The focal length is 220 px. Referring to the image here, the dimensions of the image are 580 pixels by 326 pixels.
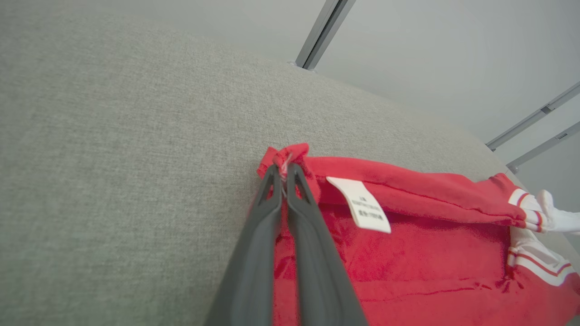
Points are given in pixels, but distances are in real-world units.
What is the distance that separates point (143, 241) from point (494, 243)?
1.001 ft

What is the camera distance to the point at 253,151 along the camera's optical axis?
166 mm

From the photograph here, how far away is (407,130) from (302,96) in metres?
0.163

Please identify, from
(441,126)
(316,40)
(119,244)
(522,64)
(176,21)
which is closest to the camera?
(119,244)

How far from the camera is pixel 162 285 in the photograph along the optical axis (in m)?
0.098

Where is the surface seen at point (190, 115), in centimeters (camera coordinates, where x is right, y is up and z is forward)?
(-7.2, 3.1, 16.4)

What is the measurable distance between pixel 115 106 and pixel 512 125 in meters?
1.379

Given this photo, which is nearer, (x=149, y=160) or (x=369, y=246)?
(x=149, y=160)

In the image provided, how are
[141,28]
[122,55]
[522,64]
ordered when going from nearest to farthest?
[122,55]
[141,28]
[522,64]

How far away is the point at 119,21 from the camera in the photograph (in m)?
0.211

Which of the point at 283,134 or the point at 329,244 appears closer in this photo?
the point at 329,244

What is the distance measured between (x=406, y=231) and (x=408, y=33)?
0.612m

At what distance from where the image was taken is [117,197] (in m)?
0.110

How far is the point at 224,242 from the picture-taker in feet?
0.389

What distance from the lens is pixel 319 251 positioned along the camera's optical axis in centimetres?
6.4

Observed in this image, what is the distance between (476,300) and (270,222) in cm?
19.1

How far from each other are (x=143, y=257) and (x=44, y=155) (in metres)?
0.075

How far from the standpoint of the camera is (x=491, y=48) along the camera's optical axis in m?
0.639

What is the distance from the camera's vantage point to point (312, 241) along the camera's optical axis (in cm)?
6.7

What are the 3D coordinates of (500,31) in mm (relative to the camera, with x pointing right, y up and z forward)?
(607, 361, 600)

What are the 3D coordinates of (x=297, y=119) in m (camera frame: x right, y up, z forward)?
(0.008, 0.036, 0.214)

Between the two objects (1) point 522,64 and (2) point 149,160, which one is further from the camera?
(1) point 522,64

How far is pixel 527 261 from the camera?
20.3 centimetres
